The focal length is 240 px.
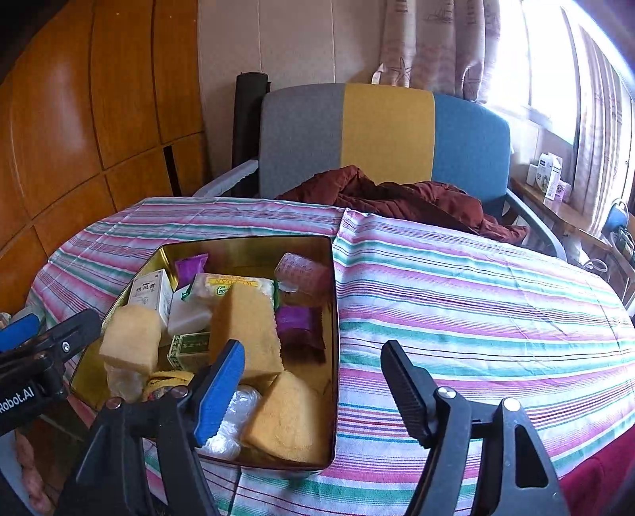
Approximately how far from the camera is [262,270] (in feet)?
1.172

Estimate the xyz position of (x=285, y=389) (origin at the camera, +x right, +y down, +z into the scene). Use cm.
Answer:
(-2.0, 8.2, 16.3)

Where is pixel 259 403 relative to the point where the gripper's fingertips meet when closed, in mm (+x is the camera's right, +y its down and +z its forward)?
(-39, 55, 28)

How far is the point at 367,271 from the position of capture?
0.350 m

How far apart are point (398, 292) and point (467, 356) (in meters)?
0.128

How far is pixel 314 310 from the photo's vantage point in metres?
0.265

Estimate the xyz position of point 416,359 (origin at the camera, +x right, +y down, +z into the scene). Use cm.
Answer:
(11.3, 8.9, 23.6)

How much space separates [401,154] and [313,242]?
75.8 centimetres

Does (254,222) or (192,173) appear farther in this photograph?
(192,173)

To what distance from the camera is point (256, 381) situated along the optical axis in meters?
0.185

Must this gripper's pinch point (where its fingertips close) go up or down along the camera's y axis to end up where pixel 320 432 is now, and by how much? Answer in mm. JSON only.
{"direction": "down", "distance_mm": 71}

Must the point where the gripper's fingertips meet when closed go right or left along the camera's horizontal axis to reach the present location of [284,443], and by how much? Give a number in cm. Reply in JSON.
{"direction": "left", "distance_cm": 1.9}

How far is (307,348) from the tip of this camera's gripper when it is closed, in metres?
0.132

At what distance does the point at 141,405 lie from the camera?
0.206ft

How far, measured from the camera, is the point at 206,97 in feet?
3.545

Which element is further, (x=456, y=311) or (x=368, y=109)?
(x=368, y=109)

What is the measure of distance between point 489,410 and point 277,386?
0.461 feet

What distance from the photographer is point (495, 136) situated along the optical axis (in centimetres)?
68.0

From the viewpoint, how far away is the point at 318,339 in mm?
244

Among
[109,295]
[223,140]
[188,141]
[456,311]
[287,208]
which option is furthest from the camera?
[223,140]

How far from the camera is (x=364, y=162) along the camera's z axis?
897mm

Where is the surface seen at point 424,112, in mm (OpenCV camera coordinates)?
(451, -661, 738)

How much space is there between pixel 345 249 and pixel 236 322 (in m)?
0.268

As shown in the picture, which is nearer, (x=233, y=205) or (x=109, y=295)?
(x=109, y=295)

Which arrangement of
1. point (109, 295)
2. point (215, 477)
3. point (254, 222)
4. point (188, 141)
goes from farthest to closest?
point (188, 141) → point (254, 222) → point (109, 295) → point (215, 477)

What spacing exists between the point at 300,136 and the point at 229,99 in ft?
2.083

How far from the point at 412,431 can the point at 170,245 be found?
0.396 m
